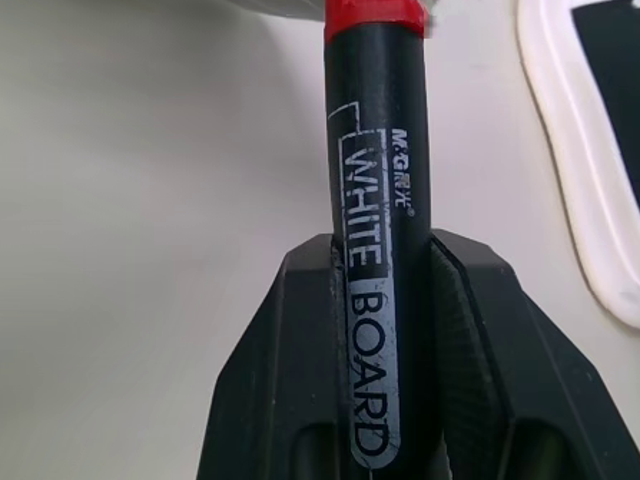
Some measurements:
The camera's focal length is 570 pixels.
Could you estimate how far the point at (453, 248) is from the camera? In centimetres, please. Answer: Roughly 8.3 centimetres
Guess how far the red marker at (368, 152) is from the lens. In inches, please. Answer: Roughly 3.4 inches
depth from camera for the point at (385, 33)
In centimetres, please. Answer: Roughly 8.9 centimetres
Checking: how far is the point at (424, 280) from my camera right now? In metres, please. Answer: Roughly 0.085 metres
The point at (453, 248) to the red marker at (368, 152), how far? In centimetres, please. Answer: Roughly 1.9 centimetres
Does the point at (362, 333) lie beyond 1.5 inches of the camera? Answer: Yes
